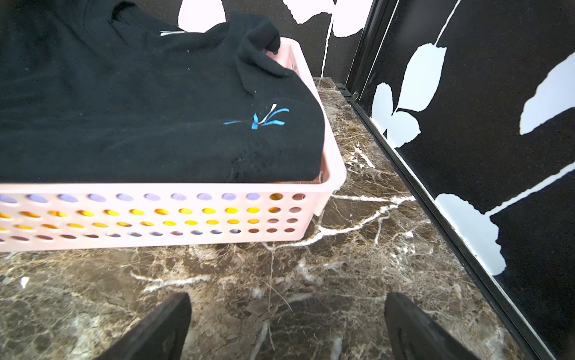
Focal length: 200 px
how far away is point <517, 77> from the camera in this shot 207 millimetres
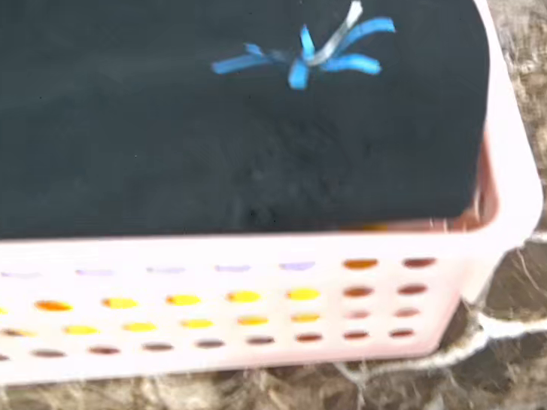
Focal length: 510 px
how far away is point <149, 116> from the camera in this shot 122 millimetres
